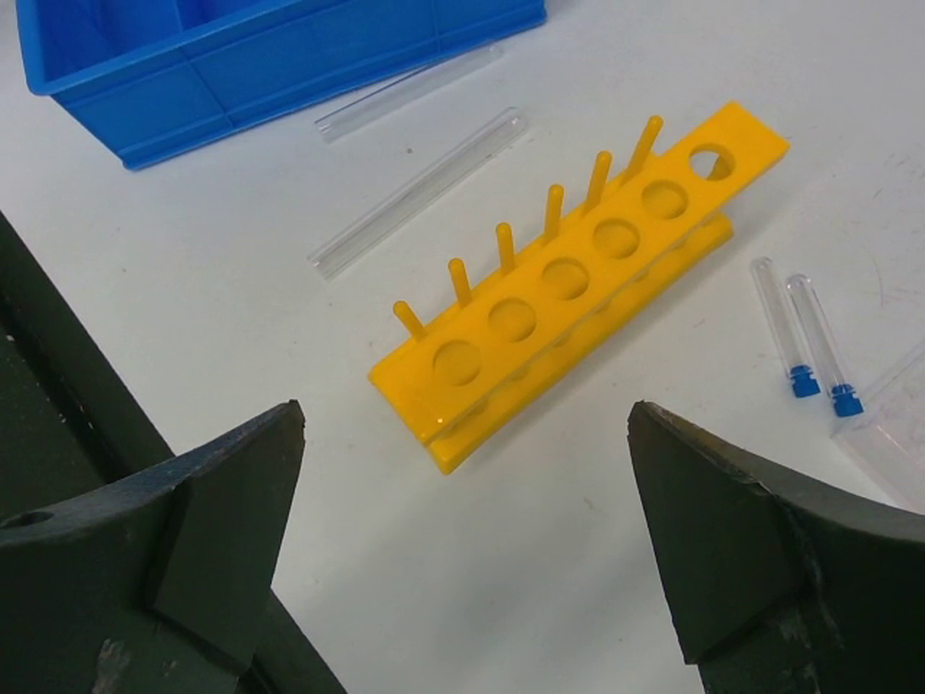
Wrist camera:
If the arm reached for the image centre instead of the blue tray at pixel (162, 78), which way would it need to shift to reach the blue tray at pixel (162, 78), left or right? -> left
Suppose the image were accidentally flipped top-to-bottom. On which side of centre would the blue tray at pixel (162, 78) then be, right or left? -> left
